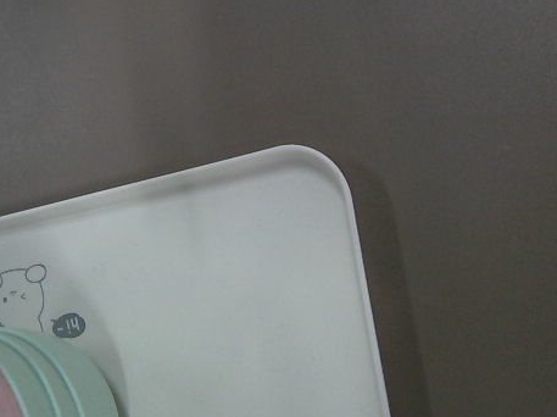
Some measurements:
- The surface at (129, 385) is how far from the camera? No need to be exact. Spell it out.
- fourteen inches
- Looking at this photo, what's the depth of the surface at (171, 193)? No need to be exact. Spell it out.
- thirteen inches
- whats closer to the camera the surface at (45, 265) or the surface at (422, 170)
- the surface at (422, 170)
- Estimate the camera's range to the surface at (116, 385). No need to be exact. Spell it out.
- fourteen inches
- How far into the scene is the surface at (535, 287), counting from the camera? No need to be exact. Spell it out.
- ten inches
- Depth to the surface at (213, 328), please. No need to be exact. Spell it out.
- thirteen inches
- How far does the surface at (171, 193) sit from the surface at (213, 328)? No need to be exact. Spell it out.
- three inches
